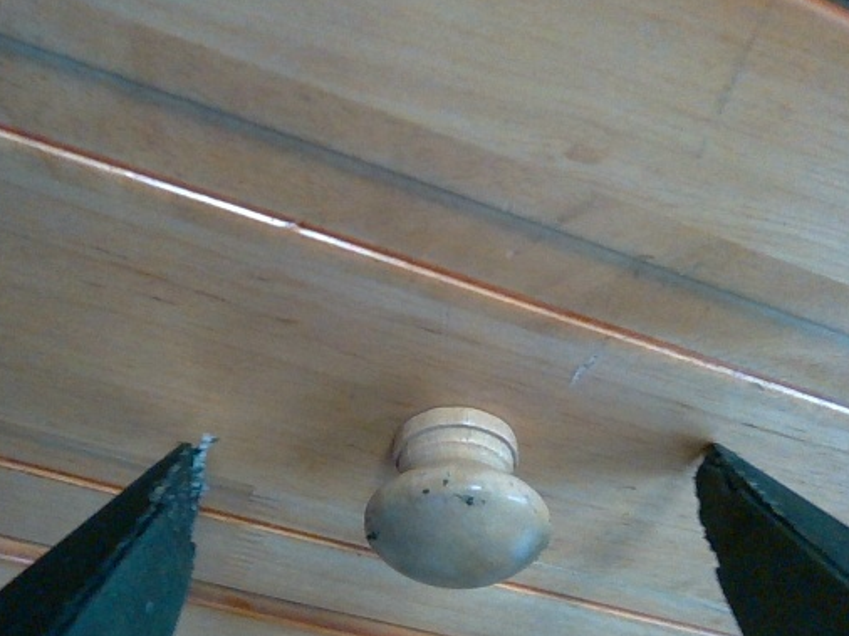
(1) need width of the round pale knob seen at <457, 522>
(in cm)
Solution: approximately 2 cm
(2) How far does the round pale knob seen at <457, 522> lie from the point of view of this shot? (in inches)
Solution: approximately 3 in
